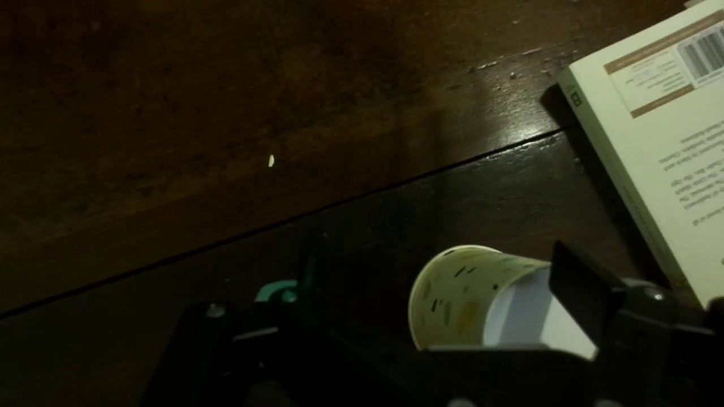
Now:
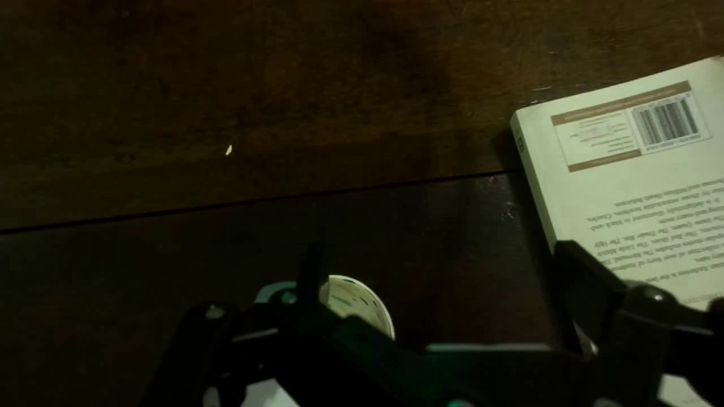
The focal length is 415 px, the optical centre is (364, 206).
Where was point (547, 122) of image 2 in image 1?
[601, 72]
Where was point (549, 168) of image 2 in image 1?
[613, 118]
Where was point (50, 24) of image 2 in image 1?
[5, 52]
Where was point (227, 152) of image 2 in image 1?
[270, 164]
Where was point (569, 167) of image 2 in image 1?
[631, 113]
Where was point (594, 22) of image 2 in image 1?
out of view
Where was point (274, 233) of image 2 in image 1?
[348, 238]
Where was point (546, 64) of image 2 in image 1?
[571, 13]
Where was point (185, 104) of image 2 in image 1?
[205, 119]
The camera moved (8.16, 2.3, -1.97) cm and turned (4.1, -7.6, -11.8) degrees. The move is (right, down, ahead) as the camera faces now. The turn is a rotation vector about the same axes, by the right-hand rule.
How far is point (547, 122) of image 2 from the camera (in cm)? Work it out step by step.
Match in image 1: (601, 72)
Lens distortion: small
Corrected for the turn = (601, 72) rotated by (-4.1, 7.6, 11.8) degrees = (697, 154)
Parallax in x = 697 − 547 = 150 px
Pixels from centre = 697 − 364 = 333 px
Depth = (focal length × move right − pixels from centre × move ahead) / parallax = (415 × 8.16 − 333 × (-1.97)) / 150 = (3386.4 − (-656.01)) / 150 = 4042.41 / 150 = 26.9 cm
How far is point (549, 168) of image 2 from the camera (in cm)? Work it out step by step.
Match in image 1: (613, 118)
Lens distortion: small
Corrected for the turn = (613, 118) rotated by (-4.1, 7.6, 11.8) degrees = (703, 205)
Parallax in x = 703 − 549 = 154 px
Pixels from centre = 703 − 364 = 339 px
Depth = (focal length × move right − pixels from centre × move ahead) / parallax = (415 × 8.16 − 339 × (-1.97)) / 154 = (3386.4 − (-667.83)) / 154 = 4054.23 / 154 = 26.3 cm
